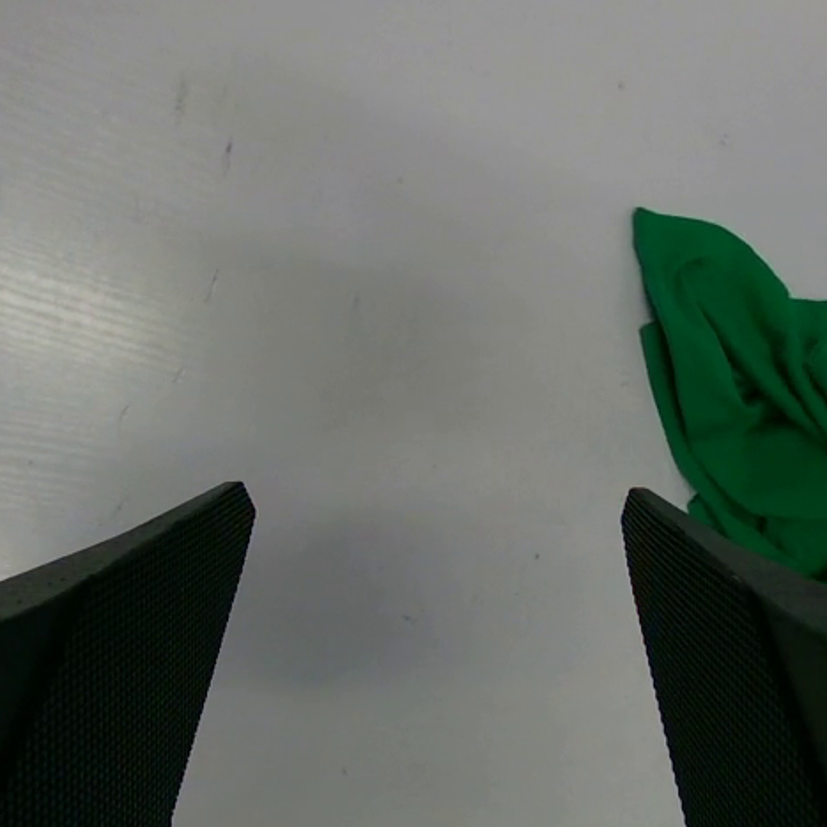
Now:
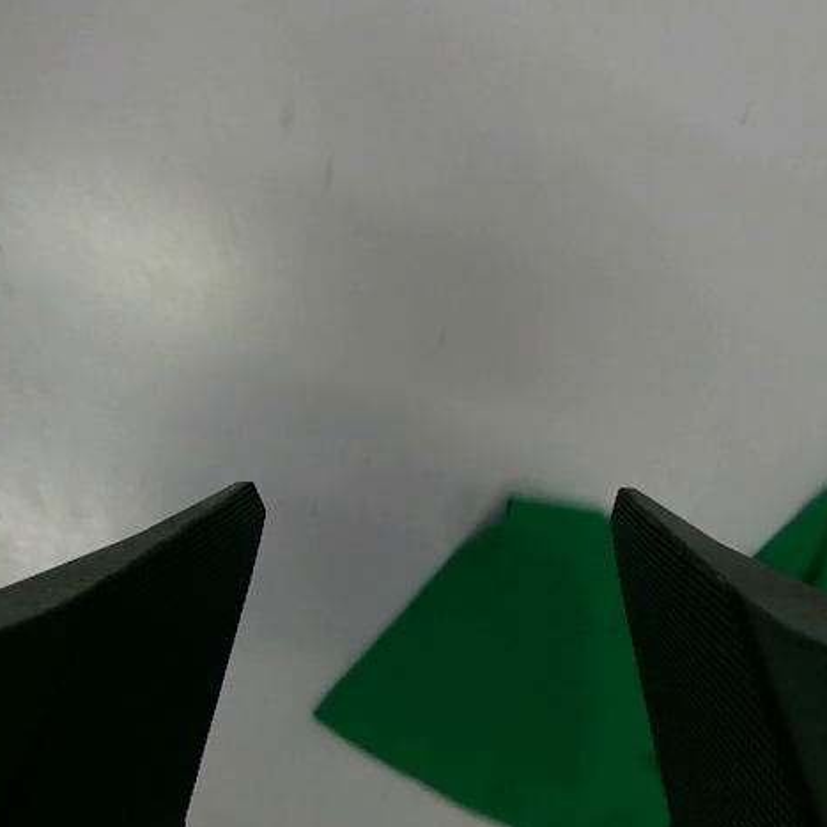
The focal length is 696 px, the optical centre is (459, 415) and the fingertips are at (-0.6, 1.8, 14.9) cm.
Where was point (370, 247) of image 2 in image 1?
[280, 279]
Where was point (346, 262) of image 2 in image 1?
[258, 295]
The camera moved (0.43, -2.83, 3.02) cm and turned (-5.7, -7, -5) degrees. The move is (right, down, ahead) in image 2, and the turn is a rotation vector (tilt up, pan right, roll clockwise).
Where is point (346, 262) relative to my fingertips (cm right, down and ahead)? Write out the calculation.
Same point in image 1: (258, 295)
Lens distortion: small
With the camera's turn undone = (258, 295) rotated by (5.7, 7, 5) degrees = (358, 213)
Parallax in y = 213 − 262 = -49 px
Pixels from centre = 213 − 415 = -202 px
Depth = (focal length × move down − pixels from centre × move ahead) ÷ parallax = (696 × (-2.83) − (-202) × 3.02) ÷ (-49) = (-1969.68 − (-610.04)) ÷ (-49) = -1359.64 ÷ (-49) = 27.7 cm
Right of the camera = (x − centre x) × depth ÷ focal length = (346 − 459) × 27.7 ÷ 696 = -4.5 cm
Down from the camera = (y − centre y) × depth ÷ focal length = (262 − 415) × 27.7 ÷ 696 = -6.1 cm
From the fingertips = (right, down, depth) − fingertips = (-4.5, -6.1, 27.7) − (-0.6, 1.8, 14.9) = (-3.9, -7.9, 12.8) cm
Between the fingers? no
